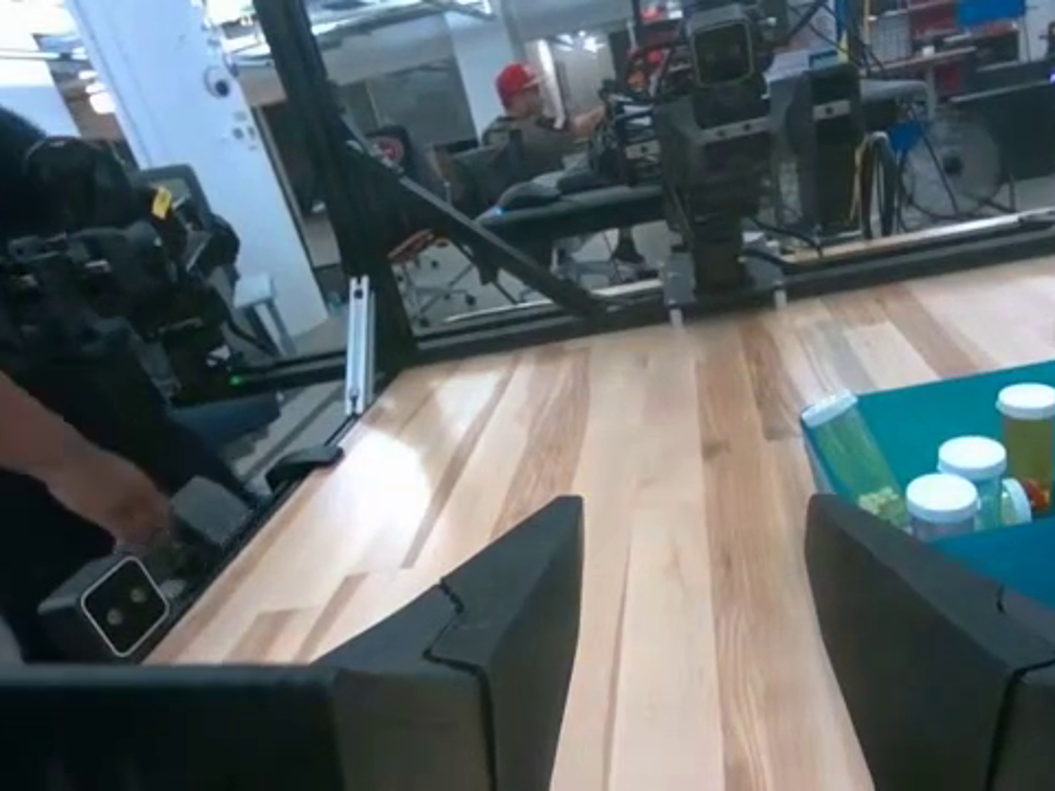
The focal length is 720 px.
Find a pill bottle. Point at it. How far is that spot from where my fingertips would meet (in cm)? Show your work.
Where the fingertips would meet: pixel (702, 521), depth ≈ 10.9 cm
Pill bottle: pixel (941, 495), depth ≈ 27.8 cm
Forward = object depth - fingertip depth = 27.8 - 10.9 = 16.9 cm
Right of the fingertips ≈ 11.0 cm
Down from the fingertips ≈ 1.9 cm
Total distance = sqrt(forward^2 + right^2 + down^2) = sqrt(16.9^2 + 11.0^2 + 1.9^2) = 20.3 cm
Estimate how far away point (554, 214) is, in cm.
119.4
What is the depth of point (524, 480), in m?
0.501
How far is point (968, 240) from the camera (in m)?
0.752
